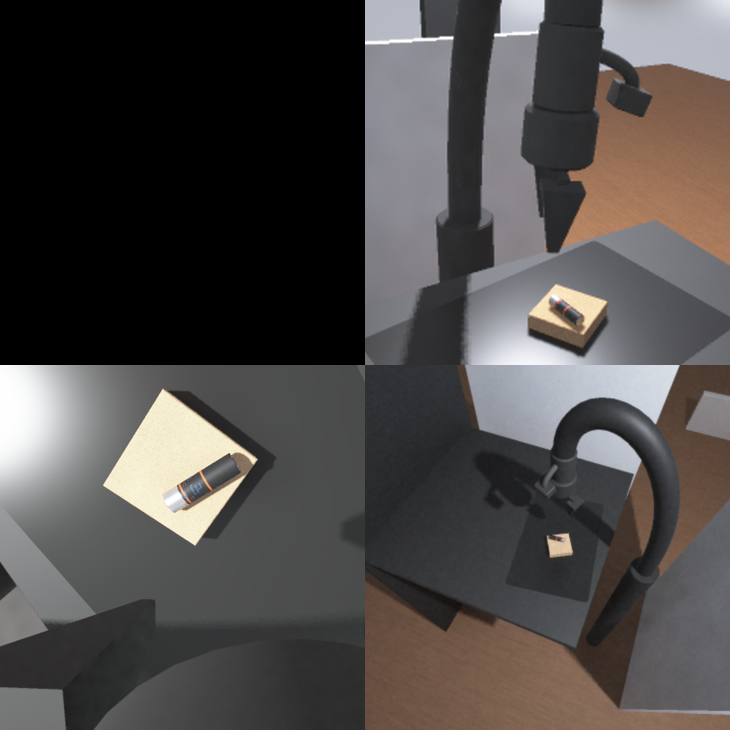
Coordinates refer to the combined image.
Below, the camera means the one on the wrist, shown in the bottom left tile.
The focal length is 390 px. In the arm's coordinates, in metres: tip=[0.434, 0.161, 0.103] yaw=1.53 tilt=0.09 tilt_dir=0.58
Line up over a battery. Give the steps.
Battery: pixel (201, 483)
Going straight down, the gripper lands at: (240, 516)
Offset right in the picture: about -0.027 m
Offset up in the picture: about 0.029 m
Picture right, in the arm's axes = (cos(yaw), sin(yaw)) = (cos(1.53), sin(1.53)) = (0.041, 0.999)
Picture up, in the arm's axes = (-sin(yaw), cos(yaw)) = (-0.999, 0.041)
Move = offset right * picture right + offset up * picture up = -0.027 * (0.041, 0.999) + 0.029 * (-0.999, 0.041) = (-0.030, -0.026) m
New position = tip + move = (0.434, 0.161) + (-0.030, -0.026) = (0.404, 0.135) m
Distance to move = sqrt((-0.030)^2 + (-0.026)^2) = 0.040 m
Lined up before the move (within 0.02 m)? 0.040 >= 0.02, so no
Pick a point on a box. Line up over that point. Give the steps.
Box: pixel (173, 461)
Going straight down, the gripper lands at: (240, 516)
Offset right in the picture: about -0.046 m
Offset up in the picture: about 0.040 m
Picture right, in the arm's axes = (cos(yaw), sin(yaw)) = (cos(1.53), sin(1.53)) = (0.041, 0.999)
Picture up, in the arm's axes = (-sin(yaw), cos(yaw)) = (-0.999, 0.041)
Move = offset right * picture right + offset up * picture up = -0.046 * (0.041, 0.999) + 0.040 * (-0.999, 0.041) = (-0.042, -0.044) m
New position = tip + move = (0.434, 0.161) + (-0.042, -0.044) = (0.392, 0.117) m
Distance to move = sqrt((-0.042)^2 + (-0.044)^2) = 0.061 m
Lined up before the move (within 0.02 m)? 0.061 >= 0.02, so no
